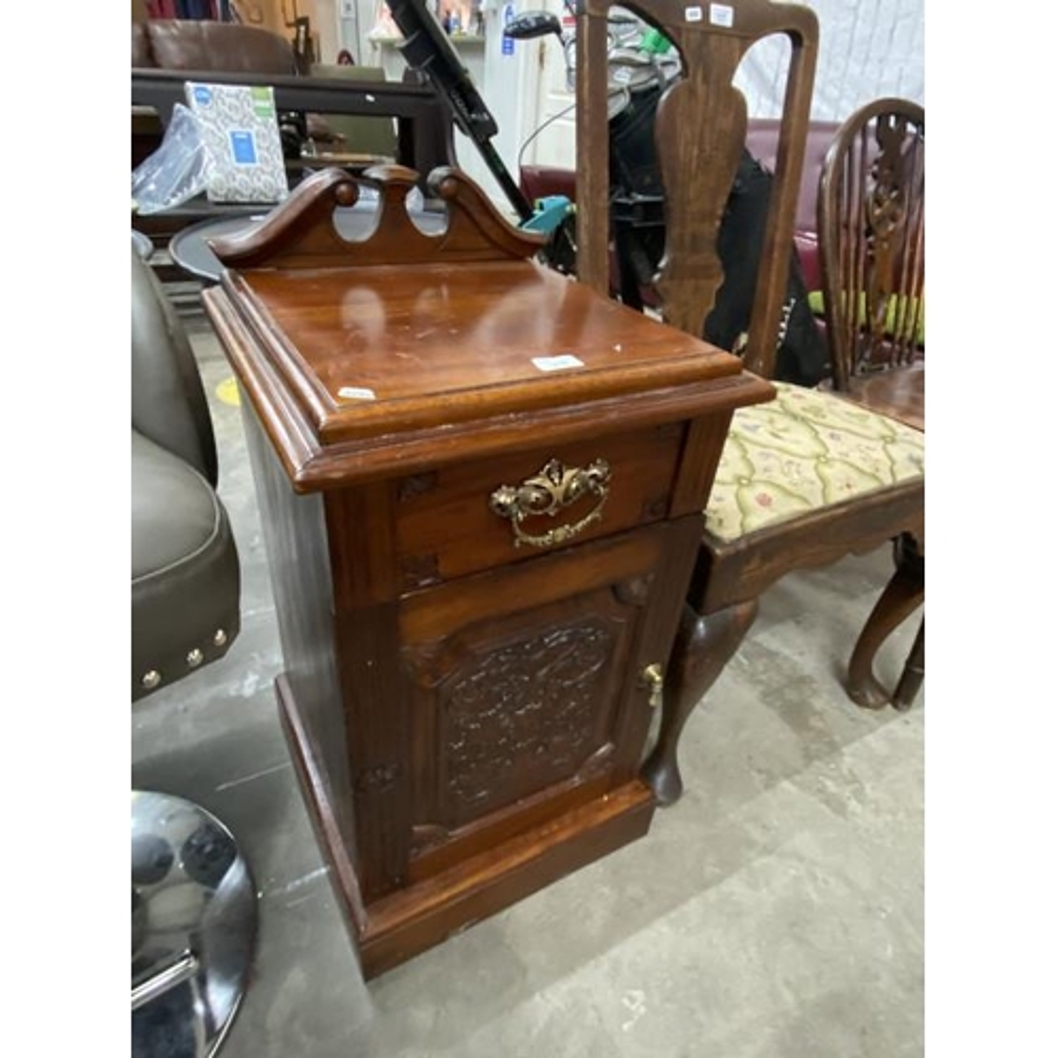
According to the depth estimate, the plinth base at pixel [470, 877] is 39.8 inches from the camera.
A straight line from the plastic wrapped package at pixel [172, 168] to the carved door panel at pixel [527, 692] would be 72.6 inches long.
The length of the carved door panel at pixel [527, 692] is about 17.6 inches.
